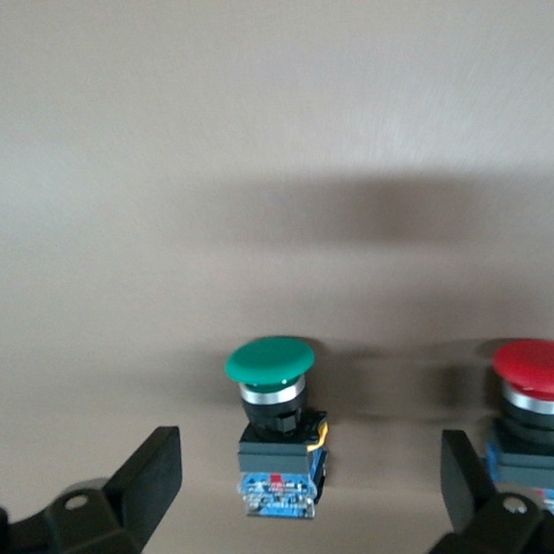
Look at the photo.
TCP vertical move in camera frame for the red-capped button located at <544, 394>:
Up
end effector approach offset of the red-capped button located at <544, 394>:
0.012 m
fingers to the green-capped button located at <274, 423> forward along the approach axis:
0.031 m
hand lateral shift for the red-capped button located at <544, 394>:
0.090 m right
